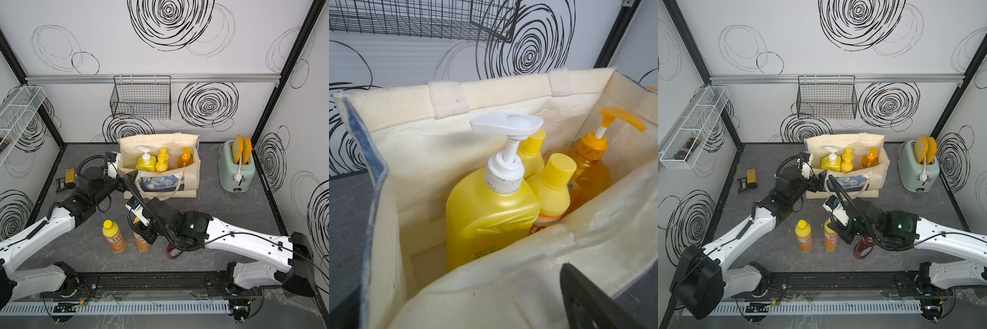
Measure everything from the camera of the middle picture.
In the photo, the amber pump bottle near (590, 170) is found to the right of the gripper.
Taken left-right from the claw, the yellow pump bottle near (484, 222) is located 8 mm right.
